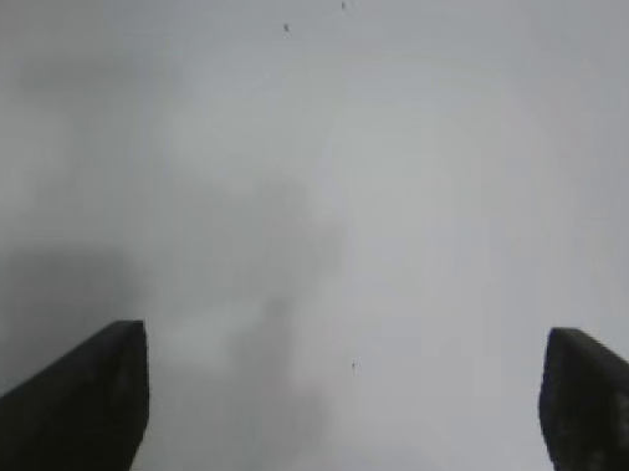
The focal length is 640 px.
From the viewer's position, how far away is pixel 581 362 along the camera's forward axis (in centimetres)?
10.5

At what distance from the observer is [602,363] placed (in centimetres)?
10.3

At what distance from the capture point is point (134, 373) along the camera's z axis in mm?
116

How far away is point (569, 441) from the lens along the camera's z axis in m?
0.110

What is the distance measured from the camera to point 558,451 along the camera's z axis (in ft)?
0.375

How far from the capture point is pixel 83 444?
98mm

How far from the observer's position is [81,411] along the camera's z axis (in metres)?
0.096

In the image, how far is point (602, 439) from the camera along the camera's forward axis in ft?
0.324

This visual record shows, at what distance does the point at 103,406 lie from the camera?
0.339ft
